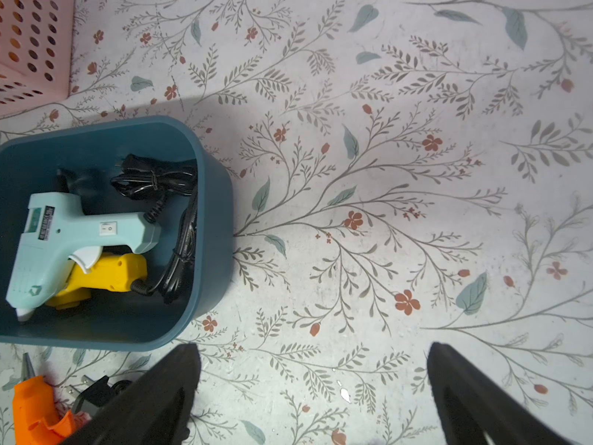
### Which side of the yellow glue gun at (112,275) do I nudge, right or left, so it ends up farther from the middle of the image?
Right

### To set a sponge in the same half of the image as the yellow glue gun at (112,275), should the robot put it in the right or left half?
Left

### If air were blown at the nozzle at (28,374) from the outside inward toward the photo's middle, which way would the nozzle be pushed, left or right?
Right

### In a top-to-bottom list of what's in the photo, would the pale blue glue gun at (65,237) be placed after the nozzle?
No

